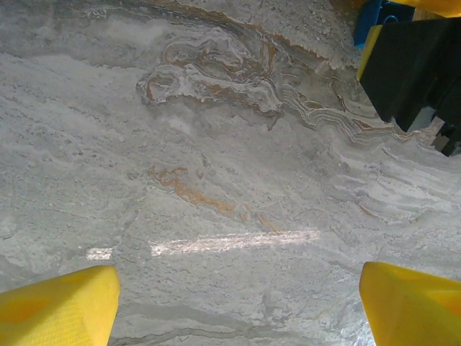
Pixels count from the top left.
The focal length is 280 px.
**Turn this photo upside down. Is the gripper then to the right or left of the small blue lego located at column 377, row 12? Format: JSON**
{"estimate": "right"}

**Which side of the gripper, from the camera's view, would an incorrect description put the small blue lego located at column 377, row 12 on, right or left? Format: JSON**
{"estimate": "left"}

